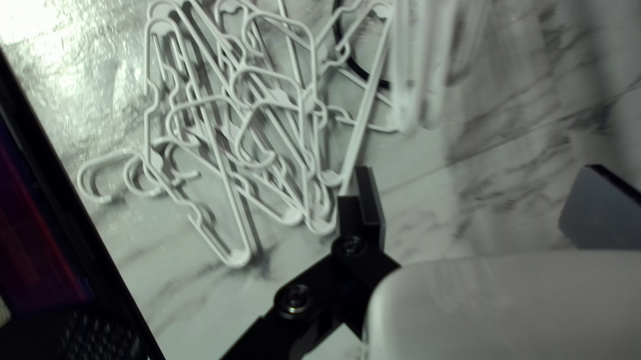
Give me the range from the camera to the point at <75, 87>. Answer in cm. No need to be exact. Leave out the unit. 43
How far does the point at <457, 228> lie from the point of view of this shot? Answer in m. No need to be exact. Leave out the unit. 0.52
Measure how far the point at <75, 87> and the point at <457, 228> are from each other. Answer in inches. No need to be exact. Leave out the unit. 21
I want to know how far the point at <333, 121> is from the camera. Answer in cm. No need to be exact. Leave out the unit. 48
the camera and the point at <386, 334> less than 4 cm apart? Nope
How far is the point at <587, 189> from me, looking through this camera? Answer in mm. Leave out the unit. 135
